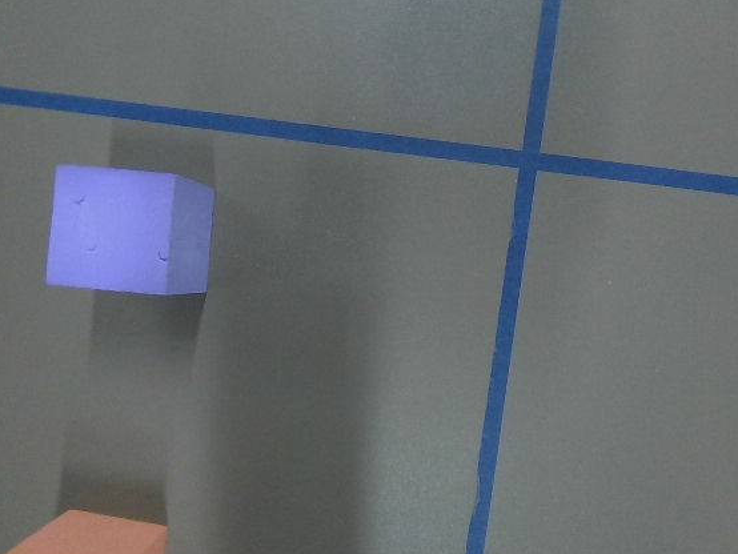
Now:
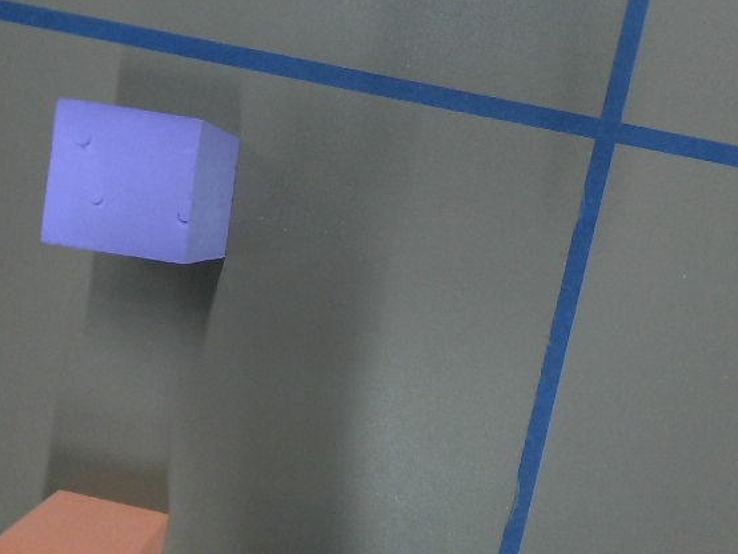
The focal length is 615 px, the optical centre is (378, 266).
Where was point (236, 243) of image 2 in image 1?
[215, 279]
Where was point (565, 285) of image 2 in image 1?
[505, 297]
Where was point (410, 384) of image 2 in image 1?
[375, 394]
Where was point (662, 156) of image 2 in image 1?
[579, 179]
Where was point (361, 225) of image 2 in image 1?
[323, 256]
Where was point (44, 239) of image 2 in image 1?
[48, 281]
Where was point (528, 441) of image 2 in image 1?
[484, 439]
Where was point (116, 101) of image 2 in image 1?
[107, 165]
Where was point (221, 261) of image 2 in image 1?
[203, 295]
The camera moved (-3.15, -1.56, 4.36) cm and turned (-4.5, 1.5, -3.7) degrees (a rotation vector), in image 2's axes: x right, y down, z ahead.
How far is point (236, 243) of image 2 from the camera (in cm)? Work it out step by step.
In image 1: (215, 279)
Lens distortion: small
Without the rotation = (215, 279) rotated by (4.5, -1.5, 3.7) degrees = (198, 219)
Disparity in x = 198 - 236 = -38 px
Pixels from centre = 198 - 378 = -180 px
Depth = (focal length * move right - pixels from centre * move ahead) / disparity = (615 * (-3.15) - (-180) * 4.36) / (-38) = (-1937.25 - (-784.8)) / (-38) = -1152.45 / (-38) = 30.3 cm
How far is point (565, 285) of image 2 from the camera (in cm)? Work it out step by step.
In image 1: (505, 297)
Lens distortion: small
Without the rotation = (505, 297) rotated by (4.5, -1.5, 3.7) degrees = (487, 256)
Disparity in x = 487 - 565 = -78 px
Pixels from centre = 487 - 378 = 109 px
Depth = (focal length * move right - pixels from centre * move ahead) / disparity = (615 * (-3.15) - 109 * 4.36) / (-78) = (-1937.25 - 475.24) / (-78) = -2412.49 / (-78) = 30.9 cm
